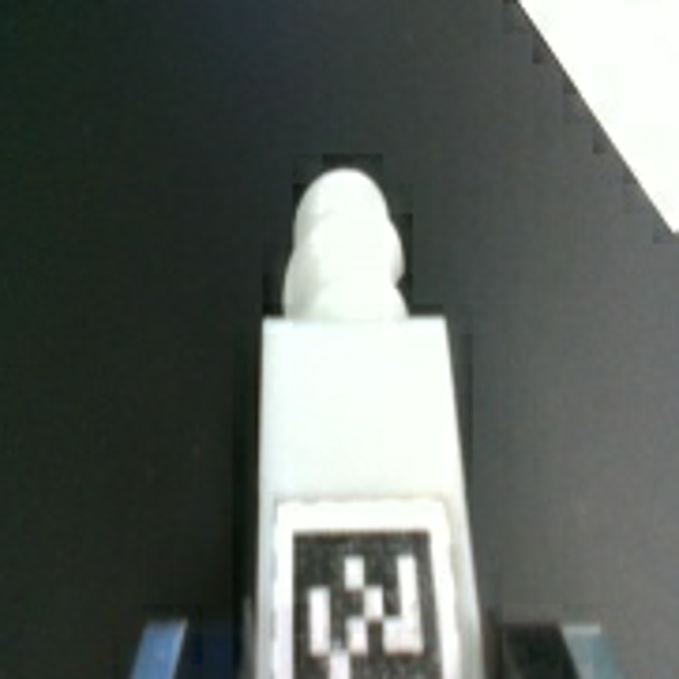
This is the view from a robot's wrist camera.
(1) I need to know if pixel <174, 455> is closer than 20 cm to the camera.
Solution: yes
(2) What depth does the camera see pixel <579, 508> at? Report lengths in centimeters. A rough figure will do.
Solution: 12 cm, roughly.
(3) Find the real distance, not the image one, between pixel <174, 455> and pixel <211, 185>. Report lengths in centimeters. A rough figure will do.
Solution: Estimated: 5 cm.
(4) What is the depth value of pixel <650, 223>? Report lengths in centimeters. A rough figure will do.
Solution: Close to 15 cm.
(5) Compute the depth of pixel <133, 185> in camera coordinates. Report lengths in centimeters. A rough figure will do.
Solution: Roughly 15 cm.
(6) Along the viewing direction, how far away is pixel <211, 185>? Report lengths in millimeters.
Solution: Maybe 152 mm.
